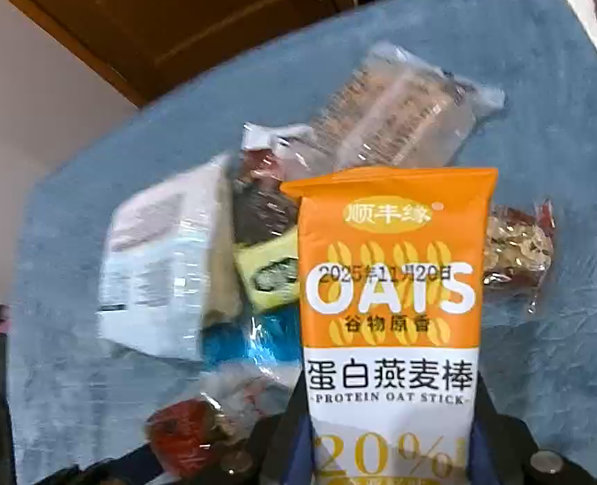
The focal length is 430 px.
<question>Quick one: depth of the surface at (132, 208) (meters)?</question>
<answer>About 0.311 m</answer>
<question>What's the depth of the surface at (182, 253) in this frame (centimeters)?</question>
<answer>About 25.2 cm</answer>
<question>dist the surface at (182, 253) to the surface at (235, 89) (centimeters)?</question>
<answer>About 17.6 cm</answer>
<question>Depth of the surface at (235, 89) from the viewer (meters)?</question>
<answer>About 0.358 m</answer>
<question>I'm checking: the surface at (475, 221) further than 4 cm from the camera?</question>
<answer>Yes</answer>
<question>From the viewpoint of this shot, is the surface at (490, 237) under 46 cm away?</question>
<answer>Yes</answer>
